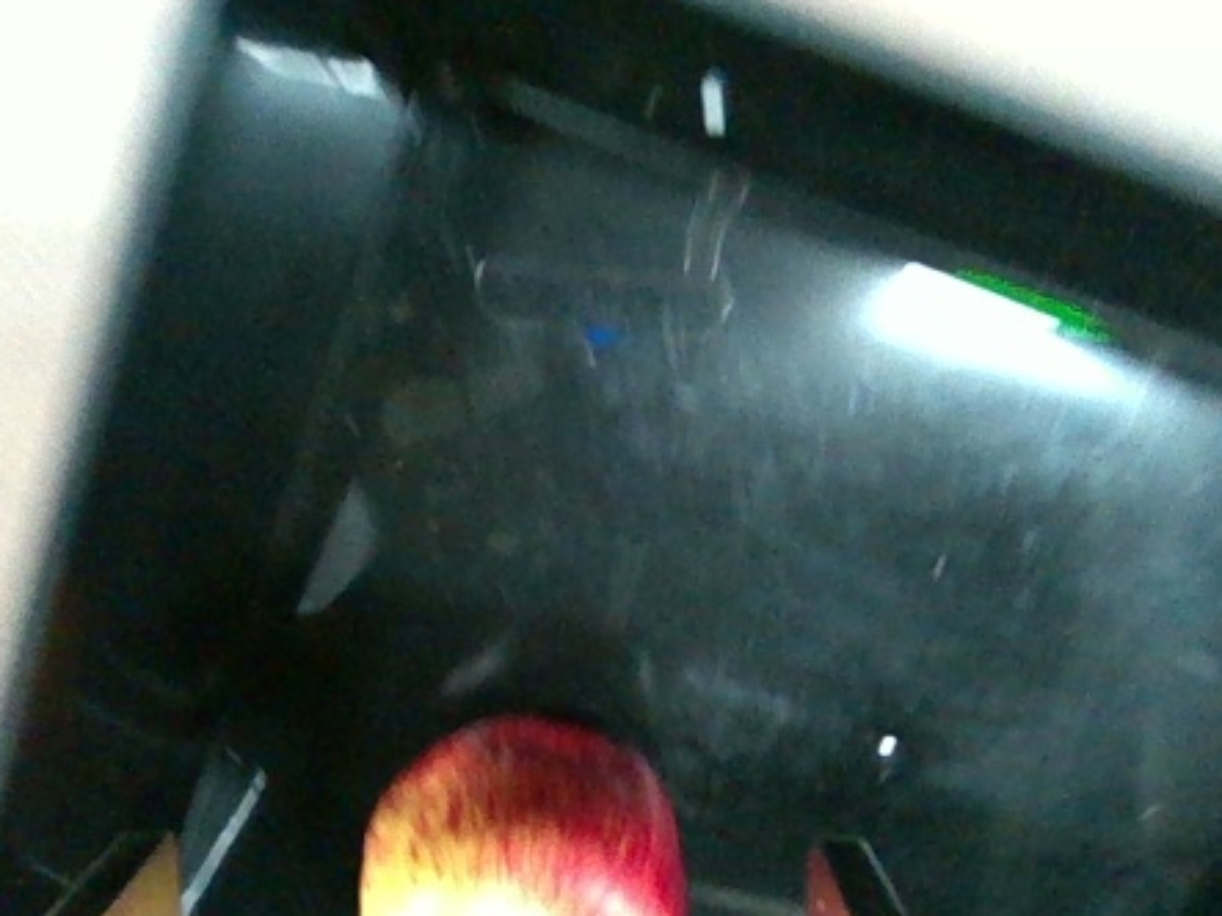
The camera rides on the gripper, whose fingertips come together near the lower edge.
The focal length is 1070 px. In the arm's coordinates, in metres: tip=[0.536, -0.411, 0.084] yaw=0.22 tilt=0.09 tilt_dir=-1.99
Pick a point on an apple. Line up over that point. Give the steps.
Apple: pixel (525, 878)
Spot straight below the gripper: (510, 819)
Error right in the picture ≈ 0.003 m
Error up in the picture ≈ -0.008 m
Picture right, in the arm's axes = (cos(yaw), sin(yaw)) = (cos(0.22), sin(0.22)) = (0.976, 0.218)
Picture up, in the arm's axes = (-sin(yaw), cos(yaw)) = (-0.218, 0.976)
Move = error right × picture right + error up × picture up = 0.003 × (0.976, 0.218) + (-0.008) × (-0.218, 0.976) = (0.005, -0.007) m
Target = tip + move = (0.536, -0.411) + (0.005, -0.007) = (0.541, -0.418) m
Length of the move = √(0.005² + (-0.007)²) = 0.009 m
Already lined up (within 0.02 m)? 0.009 < 0.02, so yes
